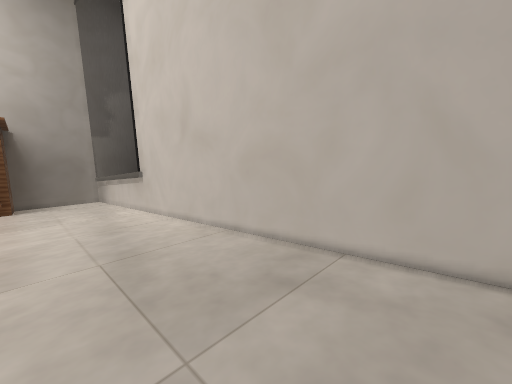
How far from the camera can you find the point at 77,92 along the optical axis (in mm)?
3114

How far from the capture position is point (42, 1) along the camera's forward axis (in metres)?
2.856

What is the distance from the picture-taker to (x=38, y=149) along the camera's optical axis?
2850 millimetres

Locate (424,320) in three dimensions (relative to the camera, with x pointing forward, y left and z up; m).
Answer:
(0.397, -0.295, -0.225)

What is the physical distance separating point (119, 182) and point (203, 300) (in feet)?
7.905

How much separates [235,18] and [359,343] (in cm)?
117.3

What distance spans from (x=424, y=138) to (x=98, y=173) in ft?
11.720

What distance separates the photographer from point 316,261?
680 millimetres

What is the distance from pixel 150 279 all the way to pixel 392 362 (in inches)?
22.66

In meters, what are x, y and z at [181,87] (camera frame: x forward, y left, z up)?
(1.333, 0.438, 0.615)

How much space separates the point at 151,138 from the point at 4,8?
288.6 centimetres

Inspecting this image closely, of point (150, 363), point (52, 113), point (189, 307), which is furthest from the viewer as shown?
point (52, 113)

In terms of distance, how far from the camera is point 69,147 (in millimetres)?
3063

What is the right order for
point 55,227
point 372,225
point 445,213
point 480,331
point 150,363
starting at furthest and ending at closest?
point 55,227, point 372,225, point 445,213, point 480,331, point 150,363

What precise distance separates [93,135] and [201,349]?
3544mm

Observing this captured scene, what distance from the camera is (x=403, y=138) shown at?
22.85 inches

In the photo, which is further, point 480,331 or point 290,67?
point 290,67

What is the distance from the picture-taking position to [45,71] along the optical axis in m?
2.885

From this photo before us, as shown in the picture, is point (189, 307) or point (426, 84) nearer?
point (189, 307)

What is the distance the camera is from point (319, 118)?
738mm

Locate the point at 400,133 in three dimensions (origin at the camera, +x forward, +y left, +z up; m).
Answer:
(0.584, -0.372, 0.151)

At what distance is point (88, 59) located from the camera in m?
2.799

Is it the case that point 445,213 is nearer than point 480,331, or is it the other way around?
point 480,331
